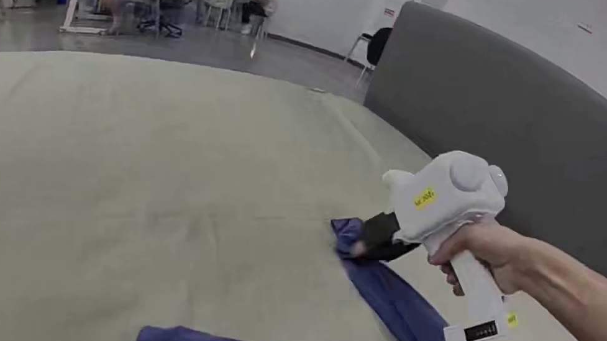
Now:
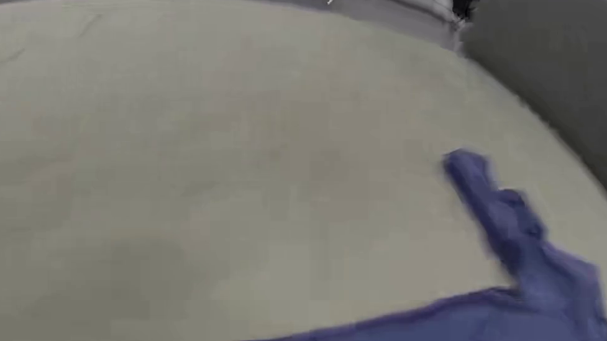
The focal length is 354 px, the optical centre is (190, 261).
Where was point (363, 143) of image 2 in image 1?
[249, 197]
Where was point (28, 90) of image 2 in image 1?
out of view
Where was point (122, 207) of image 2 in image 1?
[39, 259]
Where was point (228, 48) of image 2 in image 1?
[139, 112]
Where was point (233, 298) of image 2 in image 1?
[127, 330]
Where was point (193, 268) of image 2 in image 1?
[95, 308]
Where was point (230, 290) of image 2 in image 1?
[125, 324]
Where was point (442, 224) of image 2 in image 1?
[316, 262]
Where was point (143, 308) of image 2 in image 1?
[56, 339]
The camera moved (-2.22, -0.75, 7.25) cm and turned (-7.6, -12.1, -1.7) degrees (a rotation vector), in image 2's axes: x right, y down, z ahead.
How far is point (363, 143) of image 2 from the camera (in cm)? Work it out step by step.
Match in image 1: (249, 197)
Lens distortion: too large to triangulate
Depth by eye ≈ 40.6 cm
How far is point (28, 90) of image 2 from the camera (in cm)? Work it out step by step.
Match in image 1: out of view, so can't triangulate
Depth by eye ≈ 44.1 cm
